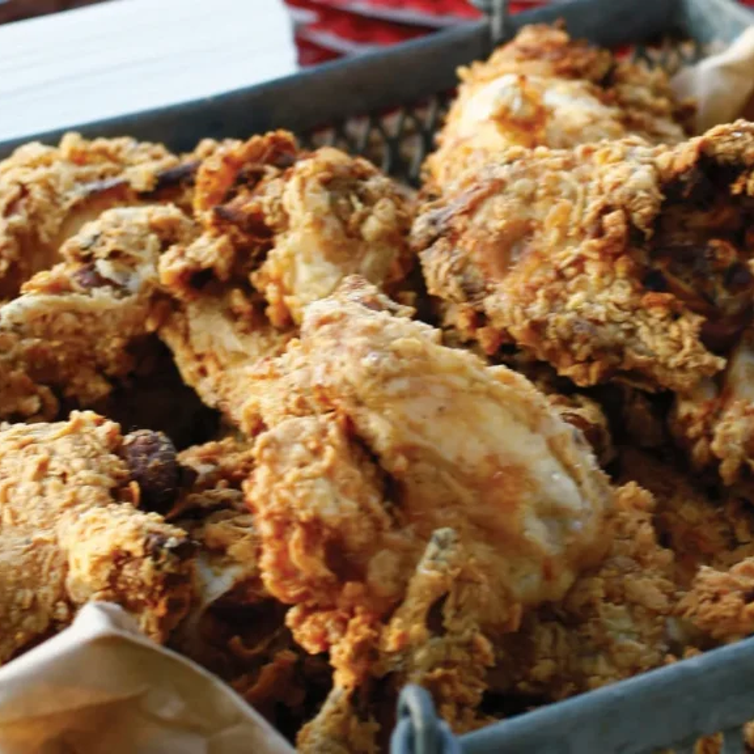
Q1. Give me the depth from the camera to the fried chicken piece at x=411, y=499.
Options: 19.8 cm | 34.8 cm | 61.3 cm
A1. 61.3 cm

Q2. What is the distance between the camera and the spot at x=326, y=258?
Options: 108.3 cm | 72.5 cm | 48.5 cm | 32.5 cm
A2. 72.5 cm

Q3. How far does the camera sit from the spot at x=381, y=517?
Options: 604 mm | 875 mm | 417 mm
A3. 604 mm

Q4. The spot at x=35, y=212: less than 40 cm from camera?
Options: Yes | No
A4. No

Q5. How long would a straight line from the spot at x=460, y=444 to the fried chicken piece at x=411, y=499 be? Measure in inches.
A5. 0.8 in.

